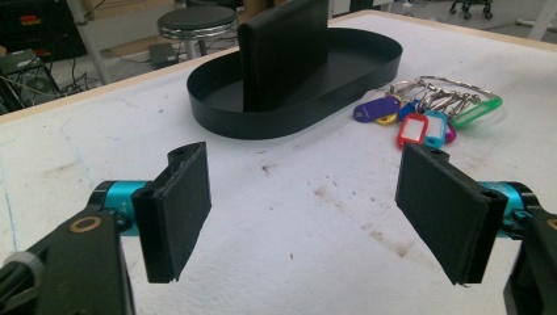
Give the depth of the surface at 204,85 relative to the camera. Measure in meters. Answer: 0.345 m.
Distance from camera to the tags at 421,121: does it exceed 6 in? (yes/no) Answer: Yes.
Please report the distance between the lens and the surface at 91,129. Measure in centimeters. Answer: 29.7 cm.
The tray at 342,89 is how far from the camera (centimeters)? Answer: 29.5 cm.
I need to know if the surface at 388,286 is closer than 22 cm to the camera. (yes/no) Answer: Yes.
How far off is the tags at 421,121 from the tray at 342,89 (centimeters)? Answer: 8.2 cm.
